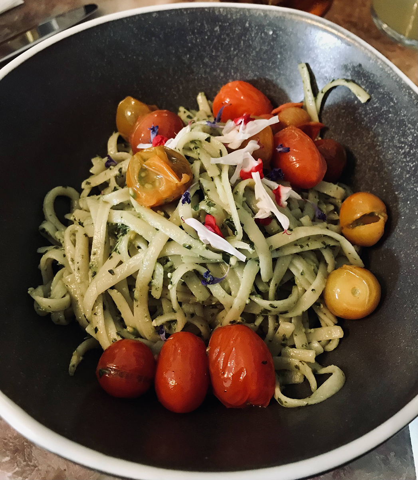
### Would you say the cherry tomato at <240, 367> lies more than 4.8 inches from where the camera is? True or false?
True

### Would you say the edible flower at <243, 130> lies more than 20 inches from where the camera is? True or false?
False

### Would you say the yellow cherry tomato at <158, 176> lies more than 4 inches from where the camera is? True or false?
True

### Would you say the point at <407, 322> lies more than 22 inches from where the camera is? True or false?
False

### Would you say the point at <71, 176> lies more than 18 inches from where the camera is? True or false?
False

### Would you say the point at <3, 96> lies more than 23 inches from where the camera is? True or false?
False

